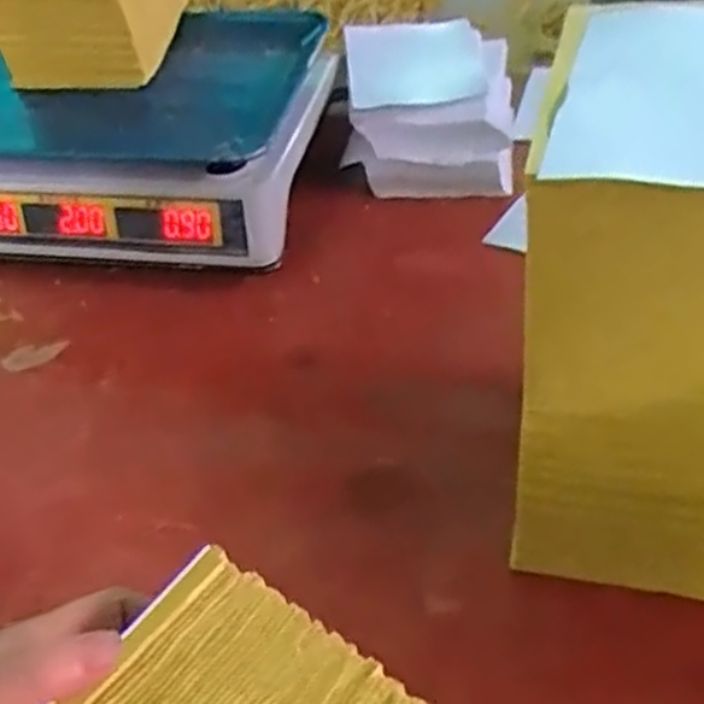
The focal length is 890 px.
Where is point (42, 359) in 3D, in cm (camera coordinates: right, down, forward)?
(-22.6, 0.6, 64.9)

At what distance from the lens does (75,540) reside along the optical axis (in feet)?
1.73

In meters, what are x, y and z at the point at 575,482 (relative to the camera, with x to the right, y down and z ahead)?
(0.108, 0.063, 0.427)

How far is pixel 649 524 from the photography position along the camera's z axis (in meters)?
0.43

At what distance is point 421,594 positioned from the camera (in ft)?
1.52

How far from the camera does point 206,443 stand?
0.56 meters

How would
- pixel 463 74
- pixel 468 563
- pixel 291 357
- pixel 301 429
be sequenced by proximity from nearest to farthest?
pixel 468 563 < pixel 301 429 < pixel 291 357 < pixel 463 74

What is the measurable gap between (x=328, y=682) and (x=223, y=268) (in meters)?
0.42

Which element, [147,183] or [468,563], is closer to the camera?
[468,563]

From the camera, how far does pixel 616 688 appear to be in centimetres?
41.8

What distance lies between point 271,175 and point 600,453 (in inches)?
13.38

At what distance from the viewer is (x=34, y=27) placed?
709mm

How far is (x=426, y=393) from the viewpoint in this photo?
602 millimetres

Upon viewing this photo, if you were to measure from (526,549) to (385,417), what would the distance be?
0.501 feet

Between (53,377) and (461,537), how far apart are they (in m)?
0.31

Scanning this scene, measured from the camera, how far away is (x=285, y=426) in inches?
22.33

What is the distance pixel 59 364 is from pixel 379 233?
0.893ft

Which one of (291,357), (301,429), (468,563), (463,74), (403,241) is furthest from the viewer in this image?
(463,74)

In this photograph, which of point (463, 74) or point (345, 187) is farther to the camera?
point (463, 74)

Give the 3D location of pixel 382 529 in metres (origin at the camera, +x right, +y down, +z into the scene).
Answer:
(0.018, 0.102, 0.504)

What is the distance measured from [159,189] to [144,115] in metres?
0.09

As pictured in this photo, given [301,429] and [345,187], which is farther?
[345,187]

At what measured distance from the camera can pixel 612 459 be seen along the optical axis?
1.345ft
